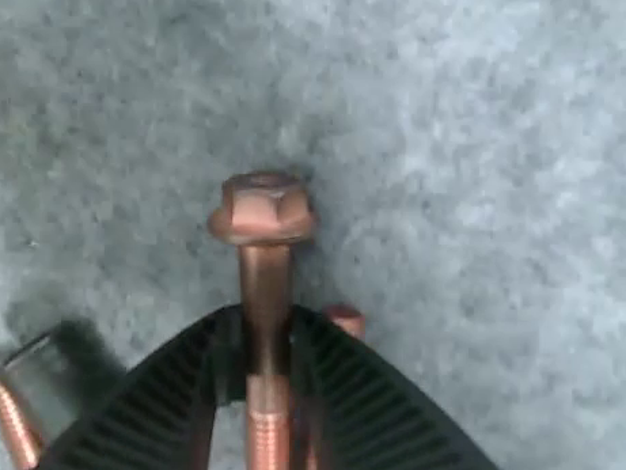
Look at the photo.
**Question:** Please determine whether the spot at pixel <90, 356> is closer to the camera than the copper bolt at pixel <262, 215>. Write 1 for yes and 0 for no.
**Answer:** 0

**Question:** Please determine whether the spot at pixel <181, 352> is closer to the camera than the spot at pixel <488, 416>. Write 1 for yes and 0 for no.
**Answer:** 1

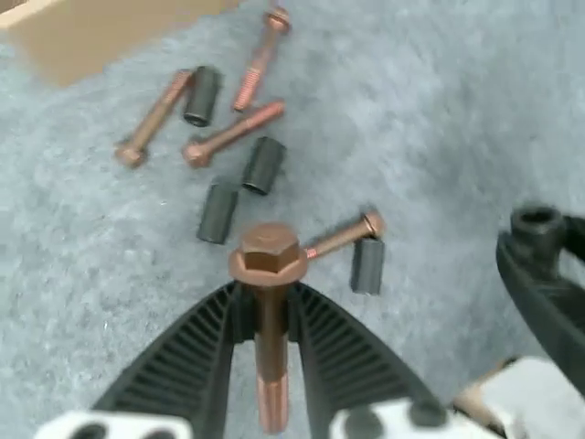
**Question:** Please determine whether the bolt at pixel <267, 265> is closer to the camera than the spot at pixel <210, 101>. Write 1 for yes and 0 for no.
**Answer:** 1

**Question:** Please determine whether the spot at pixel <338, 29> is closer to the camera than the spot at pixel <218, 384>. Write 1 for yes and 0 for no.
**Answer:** 0

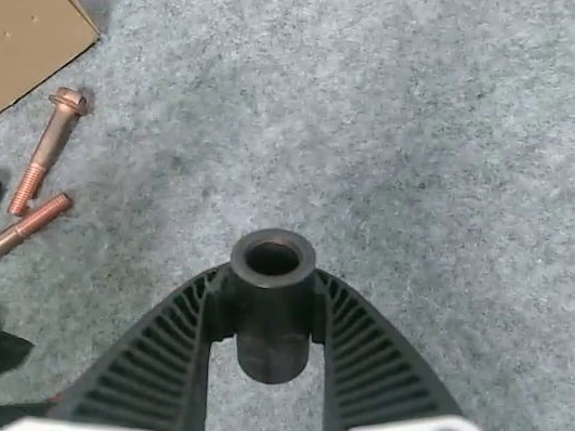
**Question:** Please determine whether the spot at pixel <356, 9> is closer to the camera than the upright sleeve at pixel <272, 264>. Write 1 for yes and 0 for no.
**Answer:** 0

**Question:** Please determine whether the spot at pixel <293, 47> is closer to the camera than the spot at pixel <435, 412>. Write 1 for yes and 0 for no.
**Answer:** 0

